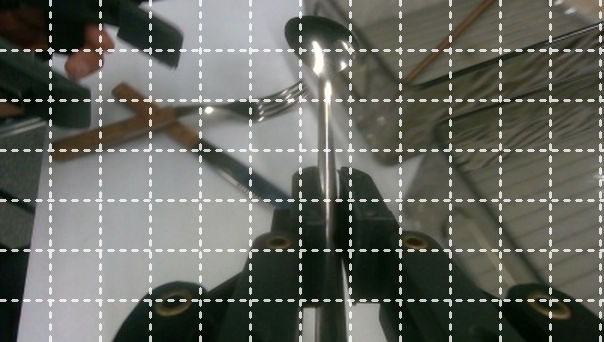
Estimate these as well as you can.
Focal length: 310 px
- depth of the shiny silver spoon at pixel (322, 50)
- 127 mm
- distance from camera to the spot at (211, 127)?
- 247 mm
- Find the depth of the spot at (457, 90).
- 167 mm
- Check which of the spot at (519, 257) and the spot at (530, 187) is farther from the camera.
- the spot at (530, 187)
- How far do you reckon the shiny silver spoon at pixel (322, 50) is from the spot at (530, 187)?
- 173 mm
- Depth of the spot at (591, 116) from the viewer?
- 208 mm
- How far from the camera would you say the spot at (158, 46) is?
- 192 mm
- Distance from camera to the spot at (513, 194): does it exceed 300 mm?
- nope
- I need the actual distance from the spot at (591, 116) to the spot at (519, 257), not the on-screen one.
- 167 mm
